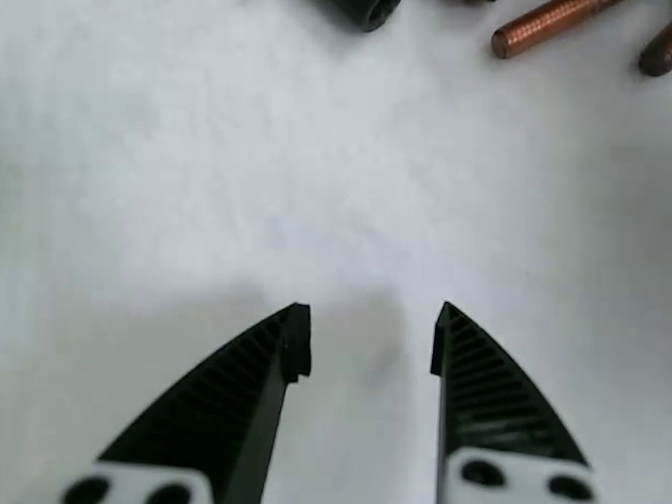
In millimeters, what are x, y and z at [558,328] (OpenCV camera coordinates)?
(61, 21, 136)

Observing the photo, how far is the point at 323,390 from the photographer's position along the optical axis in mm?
137

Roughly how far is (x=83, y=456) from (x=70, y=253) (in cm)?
5.8

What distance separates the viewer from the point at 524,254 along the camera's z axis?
13.9 cm

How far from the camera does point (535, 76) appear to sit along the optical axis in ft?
0.48

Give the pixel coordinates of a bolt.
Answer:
[561, 16]

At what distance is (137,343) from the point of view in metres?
0.14

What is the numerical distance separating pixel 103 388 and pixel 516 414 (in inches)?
4.40

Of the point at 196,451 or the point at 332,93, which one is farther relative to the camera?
the point at 332,93

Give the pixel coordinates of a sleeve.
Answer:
[360, 4]

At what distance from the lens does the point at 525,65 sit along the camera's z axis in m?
0.15

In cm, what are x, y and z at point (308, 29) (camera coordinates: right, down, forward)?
(-0.8, -6.9, 15.2)

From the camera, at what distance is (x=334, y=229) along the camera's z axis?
0.469 feet

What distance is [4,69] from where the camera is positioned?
15.6 cm

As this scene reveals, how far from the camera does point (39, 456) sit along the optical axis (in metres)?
0.14

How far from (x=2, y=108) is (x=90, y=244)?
54mm

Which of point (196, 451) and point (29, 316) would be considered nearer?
point (196, 451)

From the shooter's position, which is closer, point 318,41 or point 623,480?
point 623,480

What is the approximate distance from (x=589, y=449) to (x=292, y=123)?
4.83 inches
